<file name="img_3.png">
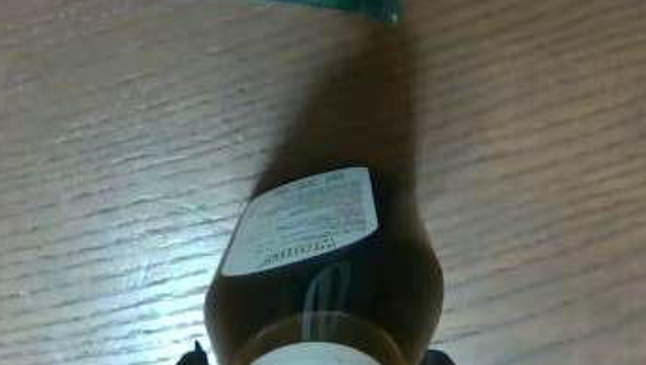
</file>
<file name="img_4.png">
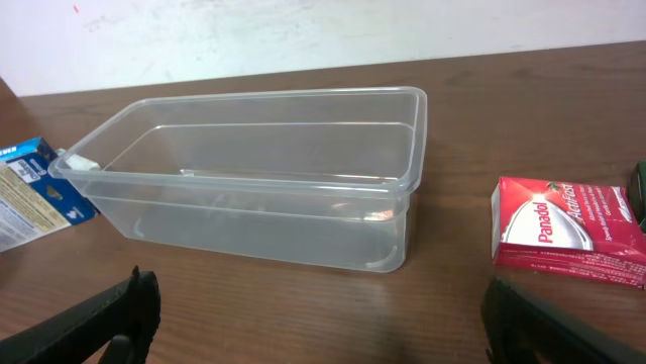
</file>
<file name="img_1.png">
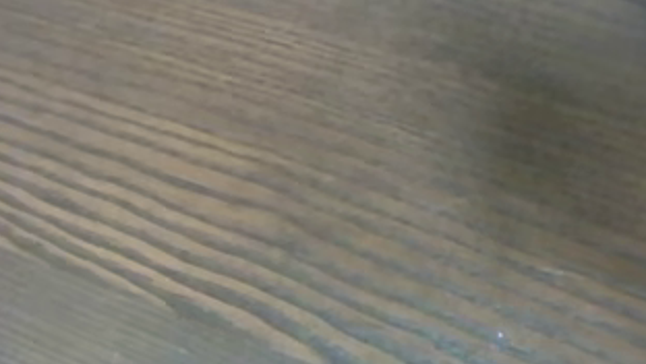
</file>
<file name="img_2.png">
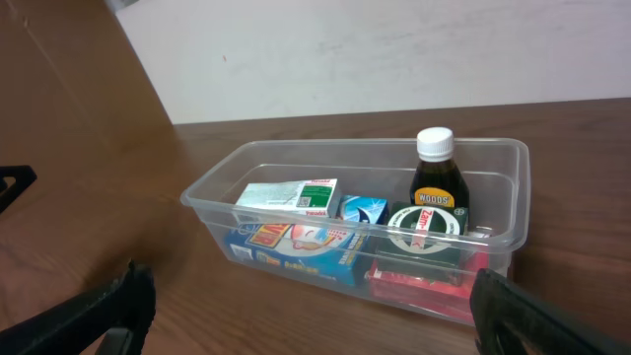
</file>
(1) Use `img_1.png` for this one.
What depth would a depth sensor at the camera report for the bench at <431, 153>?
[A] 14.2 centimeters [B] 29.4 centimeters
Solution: B
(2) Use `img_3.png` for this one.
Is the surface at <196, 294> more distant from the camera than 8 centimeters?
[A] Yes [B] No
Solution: A
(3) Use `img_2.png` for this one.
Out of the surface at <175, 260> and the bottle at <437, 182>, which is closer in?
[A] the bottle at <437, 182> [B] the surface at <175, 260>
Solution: A
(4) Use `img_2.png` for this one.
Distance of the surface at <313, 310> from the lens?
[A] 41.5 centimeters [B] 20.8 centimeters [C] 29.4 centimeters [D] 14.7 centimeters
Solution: C
